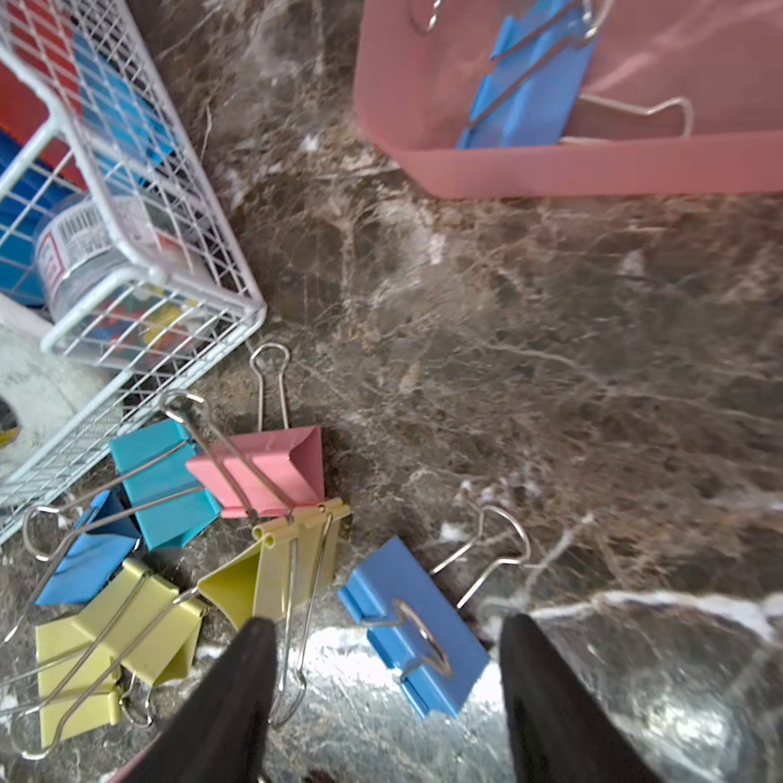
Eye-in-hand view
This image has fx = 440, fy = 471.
Can you tell me the distance from the gripper's fingers to the blue clip at (545,44), in meters? Roughly is fine.
Answer: about 0.19 m
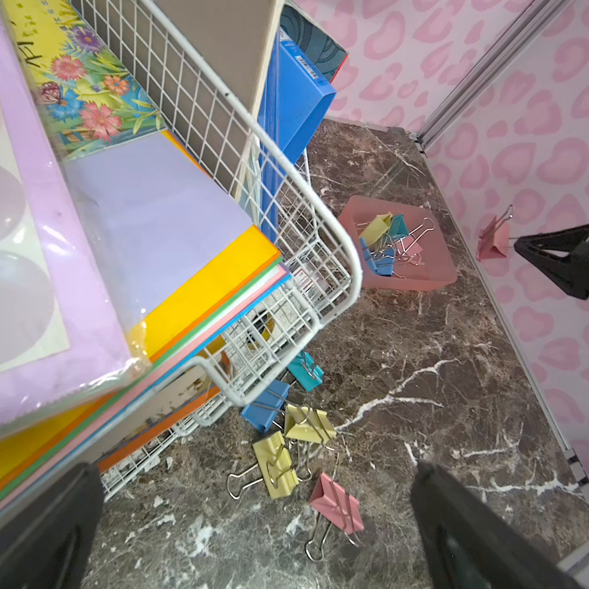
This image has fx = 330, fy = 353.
Can you tell me the distance from the gripper's fingers to the blue binder clip at (259,414), in meters? Roughly is fine.
Answer: about 0.25 m
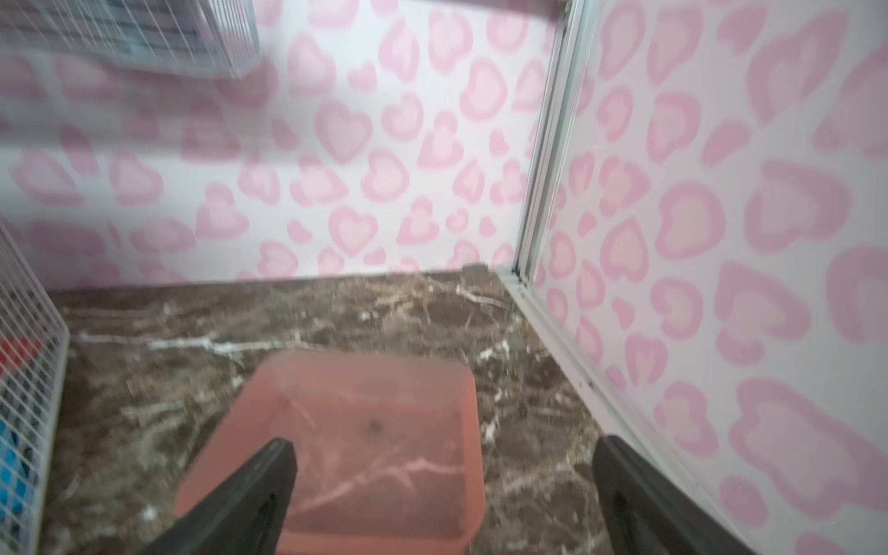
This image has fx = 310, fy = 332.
Can you tell me the distance from the gripper's fingers to the marble, in meters? Roughly is fine.
Answer: about 0.37 m
